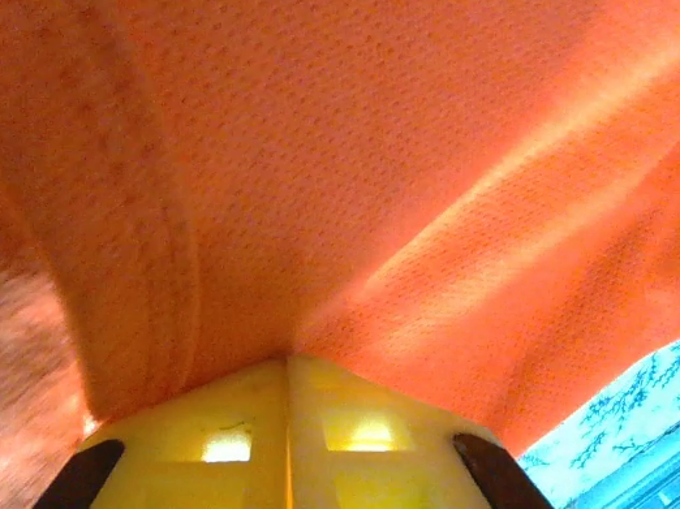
* **claw alignment to the orange cloth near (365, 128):** Right: 0.5 inches, then up: 1.9 inches.
* **the orange cloth forward separation from fingertips along the gripper's axis:** 0.2 inches.
